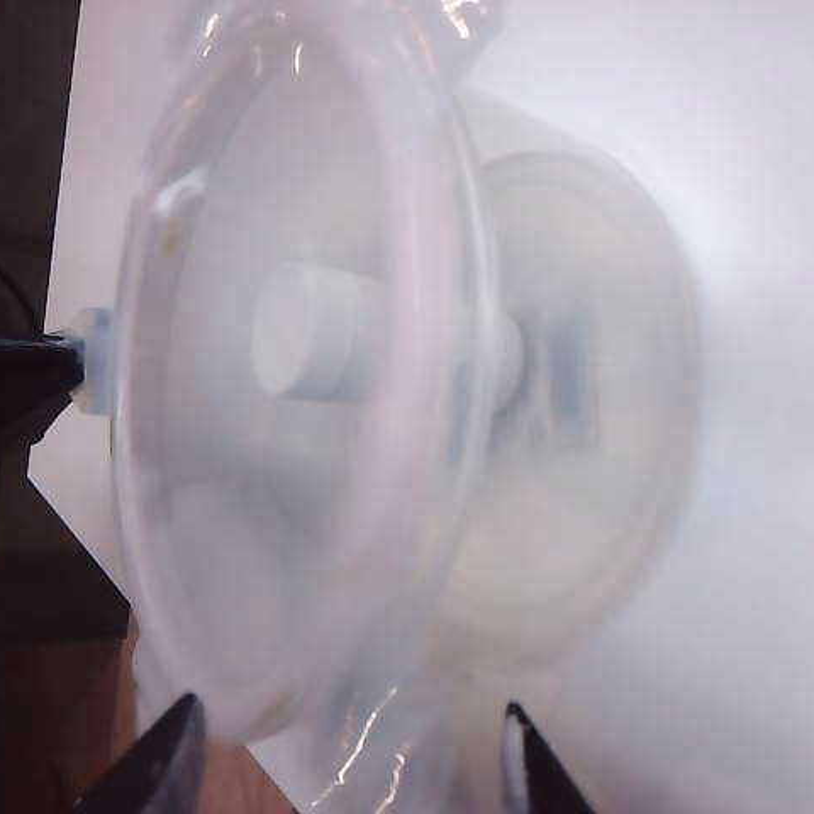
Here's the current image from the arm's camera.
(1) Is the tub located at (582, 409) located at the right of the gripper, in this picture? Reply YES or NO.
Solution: YES
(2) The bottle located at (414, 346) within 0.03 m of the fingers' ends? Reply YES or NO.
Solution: NO
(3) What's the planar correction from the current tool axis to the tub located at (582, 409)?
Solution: 0.049 m right, 0.025 m down.
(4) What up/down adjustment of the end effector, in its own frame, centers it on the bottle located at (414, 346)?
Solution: 0.023 m up.
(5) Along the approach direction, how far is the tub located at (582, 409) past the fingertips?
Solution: 0.110 m forward.
